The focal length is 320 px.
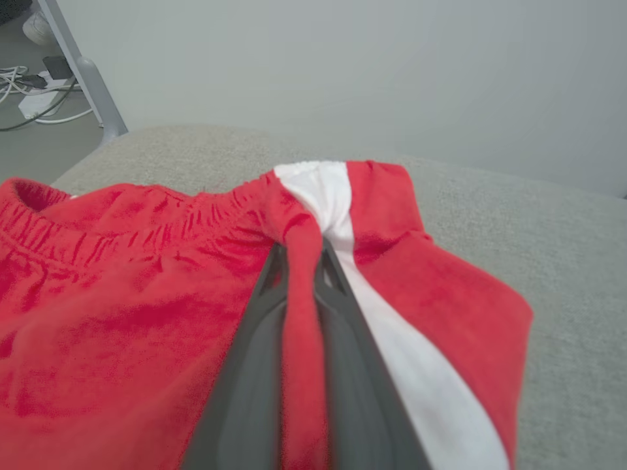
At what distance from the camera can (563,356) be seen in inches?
5.33

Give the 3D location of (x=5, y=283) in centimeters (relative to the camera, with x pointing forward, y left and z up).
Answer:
(16.3, 16.3, -2.6)

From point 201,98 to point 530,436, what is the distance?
2.105 feet

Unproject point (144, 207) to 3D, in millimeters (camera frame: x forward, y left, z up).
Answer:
(190, 101, 16)

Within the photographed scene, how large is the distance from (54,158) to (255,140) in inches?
34.20

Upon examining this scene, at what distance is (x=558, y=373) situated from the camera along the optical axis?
13.1 cm

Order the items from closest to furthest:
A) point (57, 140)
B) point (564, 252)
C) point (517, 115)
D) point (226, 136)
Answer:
1. point (564, 252)
2. point (226, 136)
3. point (517, 115)
4. point (57, 140)

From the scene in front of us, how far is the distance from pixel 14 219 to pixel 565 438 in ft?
0.91

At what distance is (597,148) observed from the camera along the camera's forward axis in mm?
431

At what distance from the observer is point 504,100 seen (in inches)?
16.67

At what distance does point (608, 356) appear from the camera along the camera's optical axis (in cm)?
13.5

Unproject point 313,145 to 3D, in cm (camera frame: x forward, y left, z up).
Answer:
(24.5, -0.1, 6.9)

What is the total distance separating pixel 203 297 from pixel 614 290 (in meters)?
0.20

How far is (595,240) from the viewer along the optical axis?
0.18 metres

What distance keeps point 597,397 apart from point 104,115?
86.4cm

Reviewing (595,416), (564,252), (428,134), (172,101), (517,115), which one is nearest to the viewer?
(595,416)

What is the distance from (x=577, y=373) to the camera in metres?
0.13

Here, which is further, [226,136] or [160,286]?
[226,136]

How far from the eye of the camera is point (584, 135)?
424mm

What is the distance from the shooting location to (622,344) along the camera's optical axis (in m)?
0.14

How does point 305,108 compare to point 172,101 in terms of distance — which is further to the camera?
point 172,101

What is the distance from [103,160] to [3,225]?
0.09m
